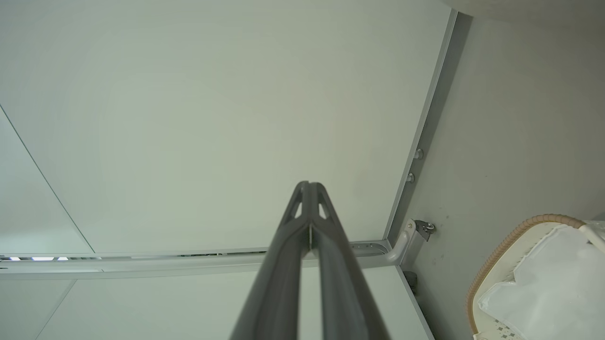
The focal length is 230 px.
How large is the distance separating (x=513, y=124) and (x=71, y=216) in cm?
123.9

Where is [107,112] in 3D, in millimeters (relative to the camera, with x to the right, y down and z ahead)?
(-494, -143, 569)

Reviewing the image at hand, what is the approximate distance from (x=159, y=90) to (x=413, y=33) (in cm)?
64.4

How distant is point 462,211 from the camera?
623 millimetres

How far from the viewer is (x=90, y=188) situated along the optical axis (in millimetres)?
669

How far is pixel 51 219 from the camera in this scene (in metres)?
0.701

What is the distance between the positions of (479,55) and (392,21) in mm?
231

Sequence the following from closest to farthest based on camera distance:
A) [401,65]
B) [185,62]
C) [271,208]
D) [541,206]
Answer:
[541,206] → [185,62] → [401,65] → [271,208]

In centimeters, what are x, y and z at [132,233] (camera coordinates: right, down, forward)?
(-58.3, 22.1, 78.0)

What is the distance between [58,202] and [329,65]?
2.943 feet

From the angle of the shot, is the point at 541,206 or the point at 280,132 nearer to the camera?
the point at 541,206

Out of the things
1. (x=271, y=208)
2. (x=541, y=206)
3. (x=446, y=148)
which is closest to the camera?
(x=541, y=206)

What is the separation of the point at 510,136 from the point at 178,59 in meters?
0.764

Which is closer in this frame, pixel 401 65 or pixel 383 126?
pixel 401 65

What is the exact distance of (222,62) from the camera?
1.820 ft

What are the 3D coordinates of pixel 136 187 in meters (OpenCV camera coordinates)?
(-0.502, 0.057, 0.692)

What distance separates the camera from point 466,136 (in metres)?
0.604

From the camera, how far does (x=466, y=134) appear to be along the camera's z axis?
60.4cm

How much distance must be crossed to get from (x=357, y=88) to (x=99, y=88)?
642mm

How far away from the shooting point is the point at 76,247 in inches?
30.42

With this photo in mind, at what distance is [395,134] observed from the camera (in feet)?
2.323

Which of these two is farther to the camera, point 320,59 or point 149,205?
point 149,205

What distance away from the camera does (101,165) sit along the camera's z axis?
0.640 metres
